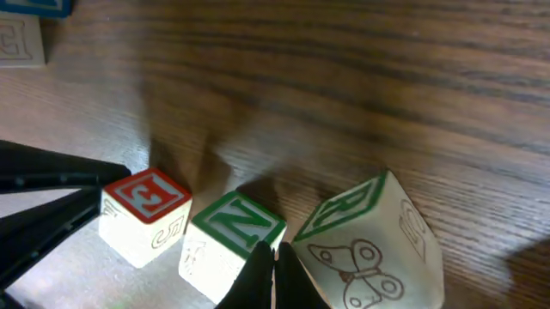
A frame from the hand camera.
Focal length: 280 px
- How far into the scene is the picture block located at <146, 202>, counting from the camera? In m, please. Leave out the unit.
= 0.126
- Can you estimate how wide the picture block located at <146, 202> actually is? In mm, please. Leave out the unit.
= 43
